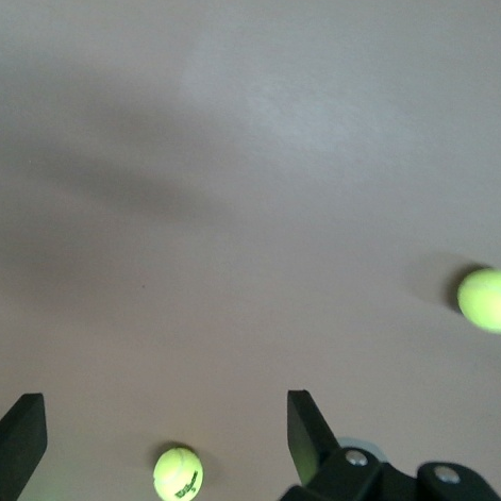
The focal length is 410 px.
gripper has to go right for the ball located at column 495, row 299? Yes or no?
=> Yes
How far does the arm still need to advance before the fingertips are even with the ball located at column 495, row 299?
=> Approximately 26.5 cm
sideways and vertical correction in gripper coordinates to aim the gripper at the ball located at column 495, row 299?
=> 33.4 cm right, 2.7 cm down
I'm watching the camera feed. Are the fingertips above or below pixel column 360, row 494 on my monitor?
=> Above
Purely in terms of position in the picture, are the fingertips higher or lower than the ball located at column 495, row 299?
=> Lower
